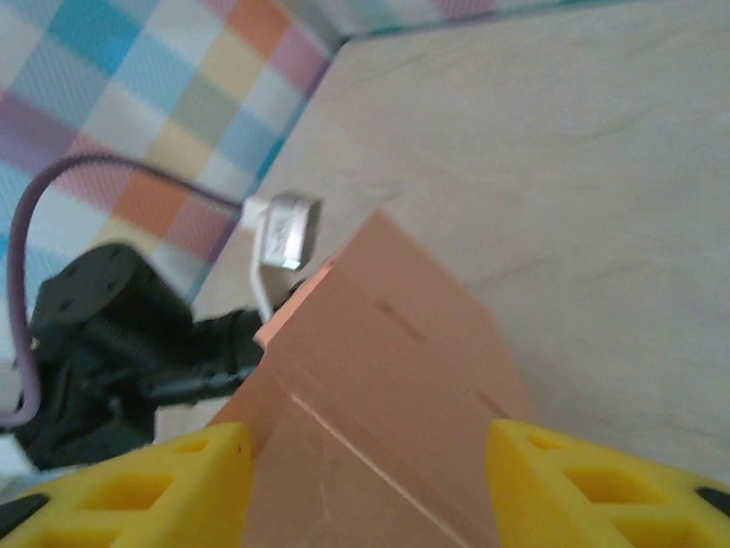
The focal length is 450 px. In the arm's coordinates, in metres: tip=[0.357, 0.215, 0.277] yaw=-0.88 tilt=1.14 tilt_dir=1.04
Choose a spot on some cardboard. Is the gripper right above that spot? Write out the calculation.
Cardboard: pixel (383, 377)
Going straight down, the gripper lands at: (620, 517)
Offset right in the image ≈ -0.023 m
Offset up in the image ≈ 0.031 m
Image right, in the arm's axes = (cos(yaw), sin(yaw)) = (cos(-0.88), sin(-0.88)) = (0.637, -0.771)
Image up, in the arm's axes = (-sin(yaw), cos(yaw)) = (0.771, 0.637)
Move = offset right * image right + offset up * image up = -0.023 * (0.637, -0.771) + 0.031 * (0.771, 0.637) = (0.009, 0.037) m
Target = tip + move = (0.357, 0.215) + (0.009, 0.037) = (0.366, 0.252) m
Length of the move = sqrt(0.009^2 + 0.037^2) = 0.038 m
Lined up (within 0.02 m)? 0.038 >= 0.02, so no
